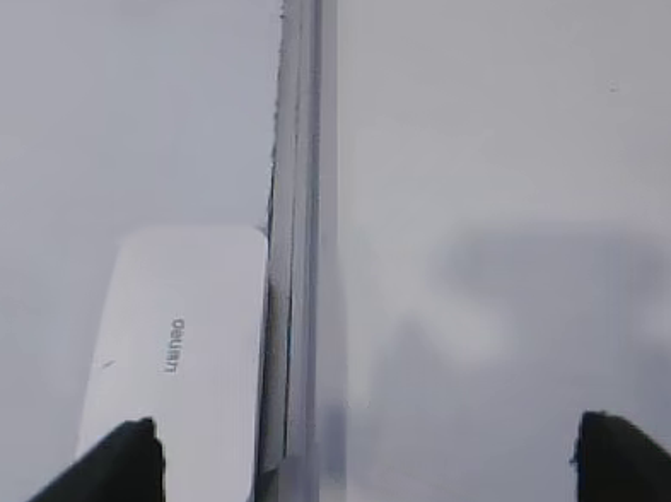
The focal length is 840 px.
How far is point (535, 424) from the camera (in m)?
0.334
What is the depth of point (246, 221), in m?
0.389
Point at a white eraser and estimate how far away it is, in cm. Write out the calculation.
Location: (183, 321)
Edges: (91, 375), (260, 384)
Size in pixels = sqrt((260 - 91)^2 + (384 - 375)^2) = 169 px
Physical size ≈ 6.0 cm
Distance = focal length * physical size / size in pixels = 840 * 6.0 / 169 = 29.8 cm
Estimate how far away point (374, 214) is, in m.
0.401
